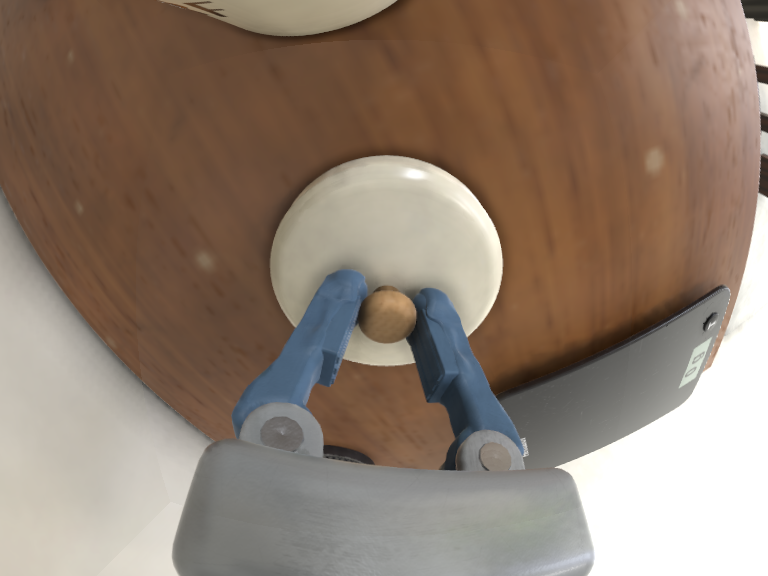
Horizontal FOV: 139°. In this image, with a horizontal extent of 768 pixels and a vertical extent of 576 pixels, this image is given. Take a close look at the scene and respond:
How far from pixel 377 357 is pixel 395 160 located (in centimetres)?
8.9

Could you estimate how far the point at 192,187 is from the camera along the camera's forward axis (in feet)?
0.401

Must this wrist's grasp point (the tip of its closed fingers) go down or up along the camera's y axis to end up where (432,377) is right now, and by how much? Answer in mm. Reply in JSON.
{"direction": "down", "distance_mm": 22}

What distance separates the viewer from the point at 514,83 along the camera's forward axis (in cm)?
9.9

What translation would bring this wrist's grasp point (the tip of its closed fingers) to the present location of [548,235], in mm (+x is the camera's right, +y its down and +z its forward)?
(78, -31, 13)

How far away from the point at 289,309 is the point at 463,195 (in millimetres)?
85

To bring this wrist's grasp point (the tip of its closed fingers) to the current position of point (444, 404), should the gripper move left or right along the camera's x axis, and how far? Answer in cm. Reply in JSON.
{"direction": "right", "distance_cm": 1.8}

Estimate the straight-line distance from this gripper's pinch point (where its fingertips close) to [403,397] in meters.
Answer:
0.104

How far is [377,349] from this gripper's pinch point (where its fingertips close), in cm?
3.0

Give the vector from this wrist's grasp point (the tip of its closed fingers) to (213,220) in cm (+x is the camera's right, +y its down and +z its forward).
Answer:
(-8.1, -3.8, 0.9)

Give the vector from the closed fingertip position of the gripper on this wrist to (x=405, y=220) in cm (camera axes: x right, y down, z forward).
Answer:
(0.7, -3.0, -1.4)

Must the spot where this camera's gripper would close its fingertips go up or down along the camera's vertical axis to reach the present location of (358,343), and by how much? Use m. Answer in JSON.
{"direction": "down", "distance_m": 0.019}

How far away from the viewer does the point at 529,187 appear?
4.85 inches

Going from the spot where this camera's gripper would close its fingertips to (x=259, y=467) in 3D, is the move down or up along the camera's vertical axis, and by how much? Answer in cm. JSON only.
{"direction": "down", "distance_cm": 2.0}

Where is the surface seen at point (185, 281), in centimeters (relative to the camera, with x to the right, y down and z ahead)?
(-10.9, -0.4, 15.1)

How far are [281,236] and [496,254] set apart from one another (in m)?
0.085

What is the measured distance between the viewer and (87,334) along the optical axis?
0.173 meters

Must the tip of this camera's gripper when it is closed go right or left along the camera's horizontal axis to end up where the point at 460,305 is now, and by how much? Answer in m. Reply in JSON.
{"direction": "right", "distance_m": 0.031}

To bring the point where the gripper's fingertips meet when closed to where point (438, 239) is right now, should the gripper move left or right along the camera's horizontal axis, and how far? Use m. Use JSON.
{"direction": "right", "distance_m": 0.019}

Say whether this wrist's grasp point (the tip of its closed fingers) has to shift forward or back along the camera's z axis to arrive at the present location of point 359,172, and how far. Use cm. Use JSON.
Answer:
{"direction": "back", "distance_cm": 1.9}
